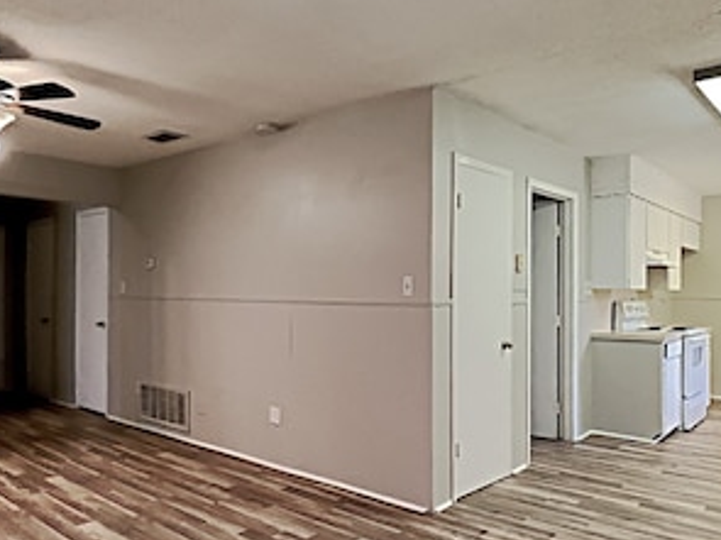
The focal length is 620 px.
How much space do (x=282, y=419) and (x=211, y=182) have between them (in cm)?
213

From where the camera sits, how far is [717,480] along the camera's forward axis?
4.22 meters

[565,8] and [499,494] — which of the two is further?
[499,494]

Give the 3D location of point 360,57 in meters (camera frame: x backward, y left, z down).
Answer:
(-3.33, -0.02, -1.12)

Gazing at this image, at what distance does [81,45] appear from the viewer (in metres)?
3.25

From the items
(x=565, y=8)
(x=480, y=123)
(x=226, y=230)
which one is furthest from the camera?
(x=226, y=230)

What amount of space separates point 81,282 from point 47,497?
143 inches

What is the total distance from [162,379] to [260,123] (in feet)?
8.81

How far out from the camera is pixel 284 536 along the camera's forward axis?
3353 mm

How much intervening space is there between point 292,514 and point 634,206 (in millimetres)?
3945

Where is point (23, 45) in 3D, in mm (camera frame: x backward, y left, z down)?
(-3269, 1684, -1122)

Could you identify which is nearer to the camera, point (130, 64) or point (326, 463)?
point (130, 64)

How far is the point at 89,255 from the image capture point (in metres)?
7.10

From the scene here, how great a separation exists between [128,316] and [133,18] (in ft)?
13.2

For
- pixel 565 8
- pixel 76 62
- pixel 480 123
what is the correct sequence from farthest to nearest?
pixel 480 123
pixel 76 62
pixel 565 8

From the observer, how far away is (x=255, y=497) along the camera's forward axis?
4.01 metres

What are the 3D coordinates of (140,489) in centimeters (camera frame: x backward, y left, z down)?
(-419, 146, 149)

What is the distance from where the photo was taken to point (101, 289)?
6.84 meters

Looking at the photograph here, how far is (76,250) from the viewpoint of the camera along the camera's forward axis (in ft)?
24.1

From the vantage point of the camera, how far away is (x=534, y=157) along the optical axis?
481 cm

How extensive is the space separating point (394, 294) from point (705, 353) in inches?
175

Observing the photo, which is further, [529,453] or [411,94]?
[529,453]

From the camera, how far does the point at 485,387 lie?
4163 millimetres
